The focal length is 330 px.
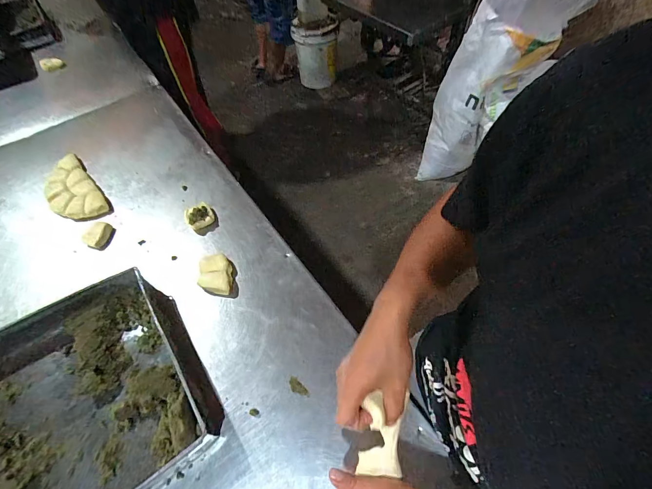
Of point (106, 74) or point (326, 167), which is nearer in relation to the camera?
point (106, 74)

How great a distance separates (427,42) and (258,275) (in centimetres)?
158.4

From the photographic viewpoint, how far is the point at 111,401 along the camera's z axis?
1.833 feet

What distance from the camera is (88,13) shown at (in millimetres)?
1288

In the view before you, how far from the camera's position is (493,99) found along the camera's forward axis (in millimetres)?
1290

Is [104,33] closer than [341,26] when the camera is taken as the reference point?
Yes

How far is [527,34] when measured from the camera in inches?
44.21

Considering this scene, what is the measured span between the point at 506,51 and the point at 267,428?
1362 millimetres

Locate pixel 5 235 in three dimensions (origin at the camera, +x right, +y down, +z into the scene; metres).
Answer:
(-0.745, -0.022, 0.774)

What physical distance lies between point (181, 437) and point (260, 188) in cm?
124.8

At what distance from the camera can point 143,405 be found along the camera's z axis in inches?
21.00

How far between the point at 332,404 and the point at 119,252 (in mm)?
553

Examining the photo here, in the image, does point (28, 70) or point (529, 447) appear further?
point (28, 70)

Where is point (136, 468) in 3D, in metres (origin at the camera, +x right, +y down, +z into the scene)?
(-0.285, 0.337, 0.502)

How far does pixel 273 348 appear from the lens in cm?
59.7

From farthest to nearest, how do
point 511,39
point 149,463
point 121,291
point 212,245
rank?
point 511,39 → point 212,245 → point 121,291 → point 149,463

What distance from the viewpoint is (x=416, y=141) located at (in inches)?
75.59

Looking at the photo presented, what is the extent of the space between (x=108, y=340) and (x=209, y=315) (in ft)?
0.56

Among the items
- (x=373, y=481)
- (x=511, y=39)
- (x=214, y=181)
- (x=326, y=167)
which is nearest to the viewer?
(x=373, y=481)

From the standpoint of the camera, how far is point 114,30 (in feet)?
4.40

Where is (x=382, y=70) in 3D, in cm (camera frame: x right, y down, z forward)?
(39.0, -120.3, 231.0)

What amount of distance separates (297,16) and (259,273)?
2001 millimetres

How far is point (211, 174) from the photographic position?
2.879ft
